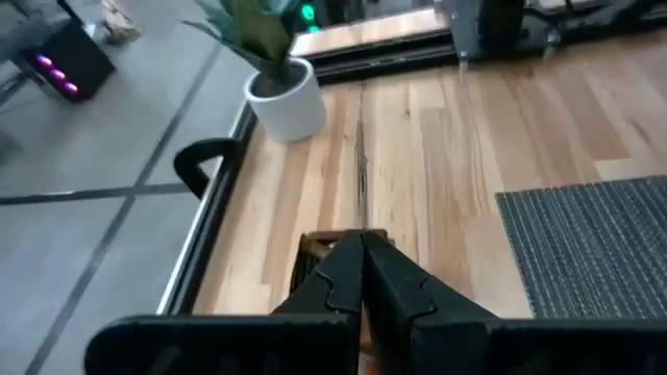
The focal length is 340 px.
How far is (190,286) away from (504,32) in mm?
489

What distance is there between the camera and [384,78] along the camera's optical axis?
49.5 centimetres

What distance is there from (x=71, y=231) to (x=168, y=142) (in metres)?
0.691

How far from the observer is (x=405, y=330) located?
0.061 metres

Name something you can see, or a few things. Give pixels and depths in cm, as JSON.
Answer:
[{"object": "tray", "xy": [314, 247], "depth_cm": 26.6}]

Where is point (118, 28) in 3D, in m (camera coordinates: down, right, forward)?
(-1.526, -2.054, 3.144)

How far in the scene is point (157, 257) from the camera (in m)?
1.478

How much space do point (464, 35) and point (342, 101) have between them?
192 millimetres

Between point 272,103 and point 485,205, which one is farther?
point 272,103

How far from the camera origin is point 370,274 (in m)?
0.084

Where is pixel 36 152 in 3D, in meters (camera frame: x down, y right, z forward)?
(-0.271, -2.143, 2.389)

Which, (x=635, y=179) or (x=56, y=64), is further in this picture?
(x=56, y=64)

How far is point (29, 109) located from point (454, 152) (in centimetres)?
379.1

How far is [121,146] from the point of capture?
213.9 centimetres

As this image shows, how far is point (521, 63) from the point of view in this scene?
1.436 feet

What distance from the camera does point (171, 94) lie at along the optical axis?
2.389m

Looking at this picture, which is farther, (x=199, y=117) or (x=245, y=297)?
(x=199, y=117)

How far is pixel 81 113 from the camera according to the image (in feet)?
8.534
